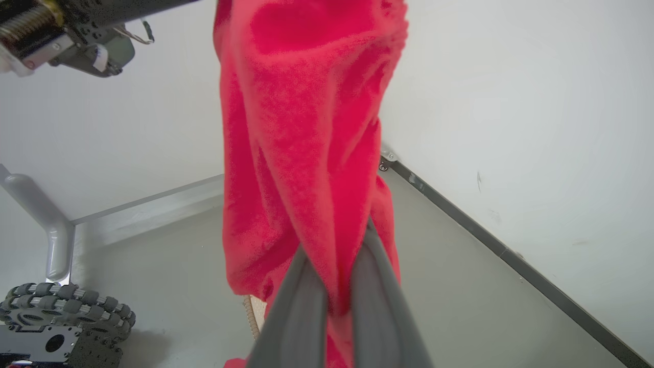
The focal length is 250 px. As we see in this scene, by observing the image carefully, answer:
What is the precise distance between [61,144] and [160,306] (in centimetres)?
45.2

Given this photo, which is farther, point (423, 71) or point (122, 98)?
point (423, 71)

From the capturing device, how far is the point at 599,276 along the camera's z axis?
528 mm

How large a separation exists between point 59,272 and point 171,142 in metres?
0.426

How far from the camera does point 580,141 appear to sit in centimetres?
49.7

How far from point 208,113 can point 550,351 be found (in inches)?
40.53

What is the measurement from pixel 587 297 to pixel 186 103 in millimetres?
1094

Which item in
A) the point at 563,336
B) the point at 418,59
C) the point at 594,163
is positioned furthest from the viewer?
the point at 418,59

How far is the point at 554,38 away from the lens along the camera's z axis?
485 millimetres

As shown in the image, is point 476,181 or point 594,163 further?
point 476,181

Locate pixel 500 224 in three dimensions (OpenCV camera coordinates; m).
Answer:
(0.495, 0.125, 0.702)

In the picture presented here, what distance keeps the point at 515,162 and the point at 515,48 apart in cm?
26.5

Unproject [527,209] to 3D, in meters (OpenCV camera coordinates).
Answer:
(0.513, 0.075, 0.627)

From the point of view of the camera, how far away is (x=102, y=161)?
63.3 cm

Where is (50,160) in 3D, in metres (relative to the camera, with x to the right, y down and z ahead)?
(-0.673, -0.047, 0.579)

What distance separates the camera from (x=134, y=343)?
0.506 metres

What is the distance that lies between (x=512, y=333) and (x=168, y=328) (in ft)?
2.585

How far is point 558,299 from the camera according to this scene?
61.5 centimetres

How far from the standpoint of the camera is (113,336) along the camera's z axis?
45.9 centimetres

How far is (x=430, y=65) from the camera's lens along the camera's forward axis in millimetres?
743

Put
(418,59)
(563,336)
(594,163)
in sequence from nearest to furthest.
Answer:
(594,163), (563,336), (418,59)

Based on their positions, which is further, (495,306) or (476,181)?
(476,181)

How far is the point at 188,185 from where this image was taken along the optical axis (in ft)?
2.575
